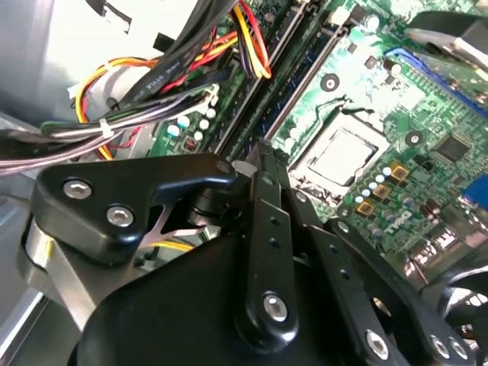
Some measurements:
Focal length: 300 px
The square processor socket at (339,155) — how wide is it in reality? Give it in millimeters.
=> approximately 55 mm
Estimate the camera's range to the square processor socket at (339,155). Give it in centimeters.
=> approximately 20.9 cm
